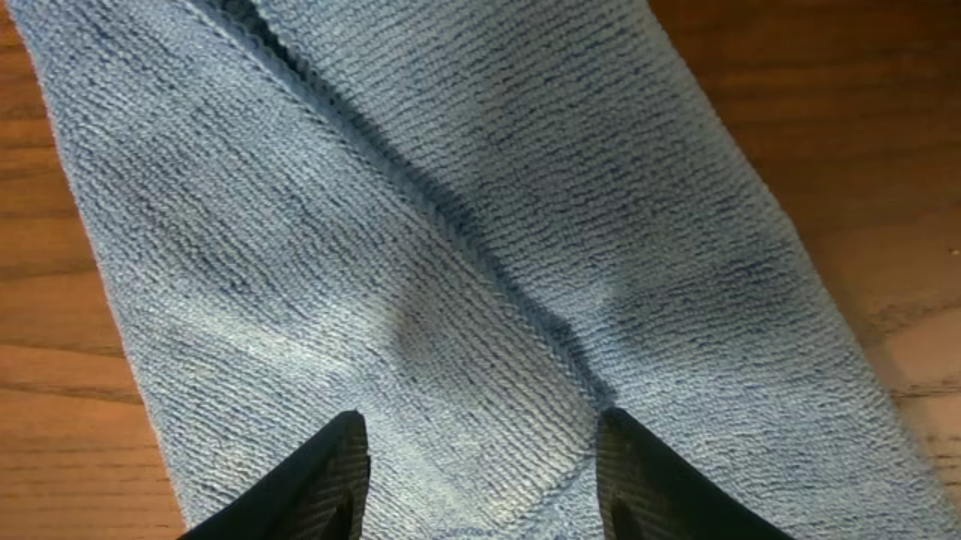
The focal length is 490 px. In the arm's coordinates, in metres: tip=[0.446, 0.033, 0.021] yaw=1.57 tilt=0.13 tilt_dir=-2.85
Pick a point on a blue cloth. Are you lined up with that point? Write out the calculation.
Blue cloth: at (442, 231)
Spot straight below the gripper: (479, 384)
Error right in the image ~ -0.008 m
Error up in the image ~ 0.036 m
Image right, in the arm's axes = (cos(yaw), sin(yaw)) = (cos(1.57), sin(1.57)) = (0.001, 1.000)
Image up, in the arm's axes = (-sin(yaw), cos(yaw)) = (-1.000, 0.001)
Move = error right * image right + error up * image up = -0.008 * (0.001, 1.000) + 0.036 * (-1.000, 0.001) = (-0.036, -0.008) m
Target = tip + move = (0.446, 0.033) + (-0.036, -0.008) = (0.410, 0.025) m
Length of the move = sqrt((-0.036)**2 + (-0.008)**2) = 0.037 m
Lined up (within 0.02 m)? 0.037 >= 0.02, so no
